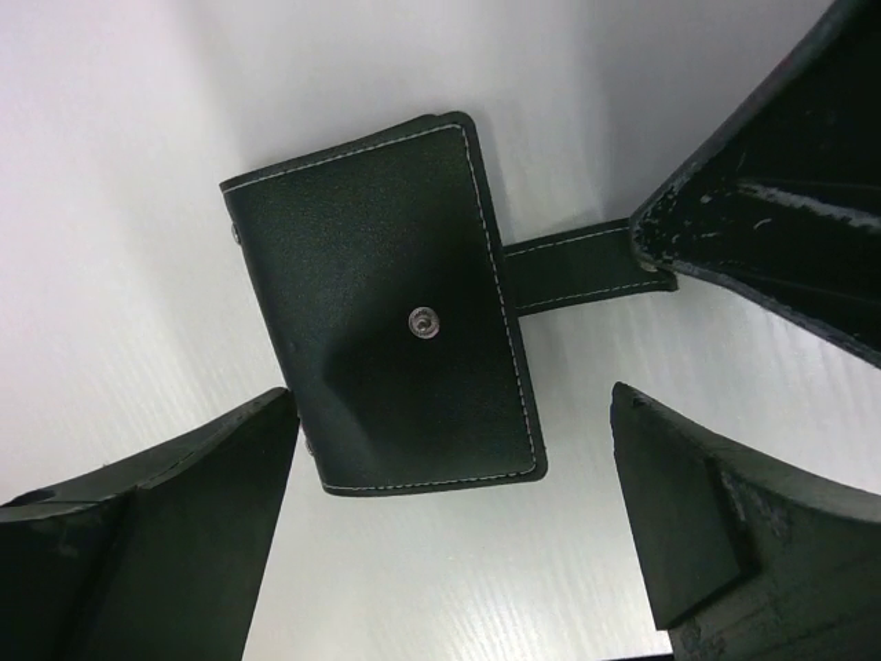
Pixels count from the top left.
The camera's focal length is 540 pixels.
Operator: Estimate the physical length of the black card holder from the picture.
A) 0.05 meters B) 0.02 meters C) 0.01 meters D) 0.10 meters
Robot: D
